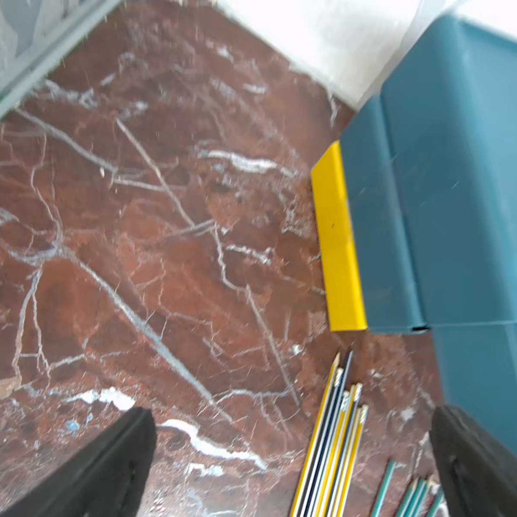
Is the yellow pencil at column 329, row 384 still farther away than 30 centimeters along the line the tool tip is pointing? True or false? Answer: False
Which side would I find the yellow pencil at column 329, row 384 on relative to my fingers, left or right? Answer: right
